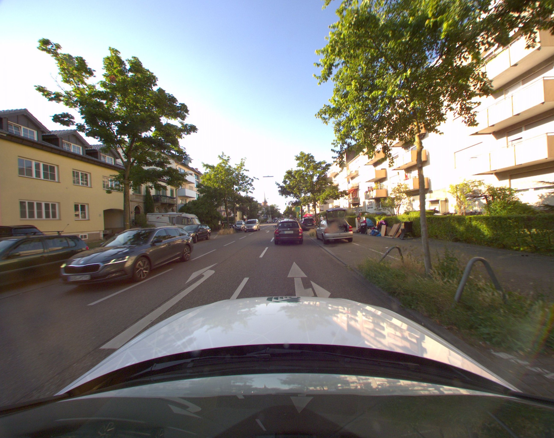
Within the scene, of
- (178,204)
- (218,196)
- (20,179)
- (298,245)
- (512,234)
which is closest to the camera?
(512,234)

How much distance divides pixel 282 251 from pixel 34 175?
76.6ft

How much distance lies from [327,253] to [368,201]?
98.5 ft

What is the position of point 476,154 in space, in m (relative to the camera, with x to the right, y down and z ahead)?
(14.61, -4.63, 15.51)

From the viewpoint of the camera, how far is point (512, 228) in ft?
21.0

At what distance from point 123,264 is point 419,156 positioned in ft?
25.1

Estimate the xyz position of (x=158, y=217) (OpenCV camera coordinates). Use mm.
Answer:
(-15569, -78, 26263)

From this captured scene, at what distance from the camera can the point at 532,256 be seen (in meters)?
5.71

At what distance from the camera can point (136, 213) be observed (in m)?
26.5

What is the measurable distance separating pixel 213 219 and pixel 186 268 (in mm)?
27081

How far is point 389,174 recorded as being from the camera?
92.1 feet

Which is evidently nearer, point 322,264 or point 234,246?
point 322,264

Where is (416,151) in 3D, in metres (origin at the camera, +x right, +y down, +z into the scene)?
(2.83, -1.36, 4.32)

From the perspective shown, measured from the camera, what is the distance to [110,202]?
2206 centimetres

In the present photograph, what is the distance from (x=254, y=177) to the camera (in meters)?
25.4

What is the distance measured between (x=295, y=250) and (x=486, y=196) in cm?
1189

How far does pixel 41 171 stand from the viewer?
16.0m

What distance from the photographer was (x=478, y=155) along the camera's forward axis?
15.2 metres

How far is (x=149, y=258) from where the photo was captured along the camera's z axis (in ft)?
20.1

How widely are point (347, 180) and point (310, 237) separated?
32.2 m

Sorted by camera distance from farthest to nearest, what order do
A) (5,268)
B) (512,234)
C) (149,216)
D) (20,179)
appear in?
(149,216)
(20,179)
(512,234)
(5,268)

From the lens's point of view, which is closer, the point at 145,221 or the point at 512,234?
the point at 512,234
